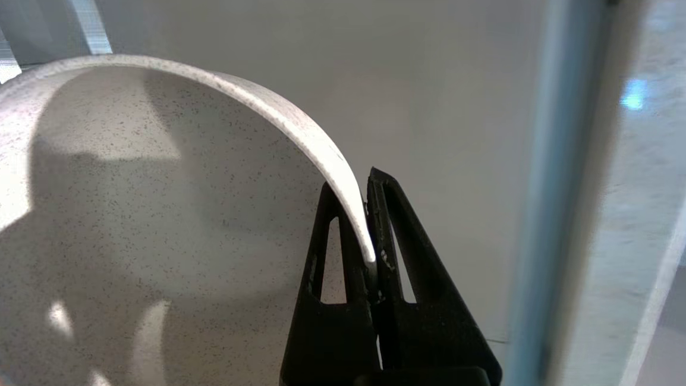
Query: Give me the depth of the small white speckled bowl near <132, 222>. I need it in inches.
Result: That's 6.6in.
Query: Give the 3D distance separating the point at <193, 319> and the small white speckled bowl near <132, 222>. I need it in inches.
Result: The distance is about 2.1in.
Query: I want to know how far the point at <48, 296> is from the camera. I need it in inches.
Result: I'd estimate 5.9in.
Query: Does the point at <83, 173> fall at a range of less than 10in from the camera? True or false?
Result: True
